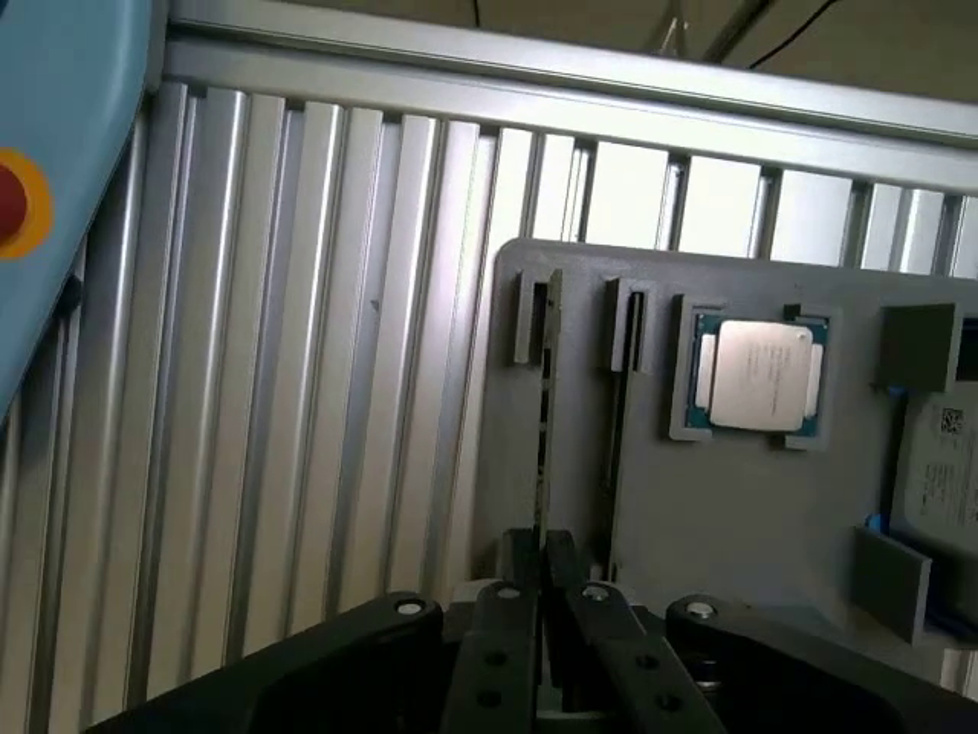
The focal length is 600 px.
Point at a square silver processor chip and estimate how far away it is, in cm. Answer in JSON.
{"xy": [761, 366], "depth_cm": 23.0}
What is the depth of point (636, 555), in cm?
24.6
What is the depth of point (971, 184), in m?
0.252
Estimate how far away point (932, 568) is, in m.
0.221
